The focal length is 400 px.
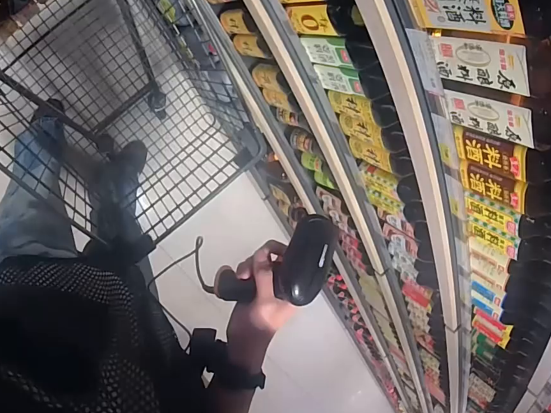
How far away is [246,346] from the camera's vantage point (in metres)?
0.436

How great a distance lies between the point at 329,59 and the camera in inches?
25.32

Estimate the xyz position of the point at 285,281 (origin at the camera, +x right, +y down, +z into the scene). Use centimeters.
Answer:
(1.3, 8.1, 42.3)

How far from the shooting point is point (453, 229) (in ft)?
2.189

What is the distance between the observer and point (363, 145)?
0.775m

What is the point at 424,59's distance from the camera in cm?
44.4

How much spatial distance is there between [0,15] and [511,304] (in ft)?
3.715

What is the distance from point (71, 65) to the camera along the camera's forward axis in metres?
0.774

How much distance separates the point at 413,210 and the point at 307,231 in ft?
1.495

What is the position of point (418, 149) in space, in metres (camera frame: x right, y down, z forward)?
(0.210, -0.075, 0.545)

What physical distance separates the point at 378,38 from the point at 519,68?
0.594ft

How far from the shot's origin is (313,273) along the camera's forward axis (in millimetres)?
430

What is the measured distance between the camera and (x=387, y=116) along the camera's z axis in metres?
0.669

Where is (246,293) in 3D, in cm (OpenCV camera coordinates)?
(-3.6, 11.5, 51.0)

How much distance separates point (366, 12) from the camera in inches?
16.68
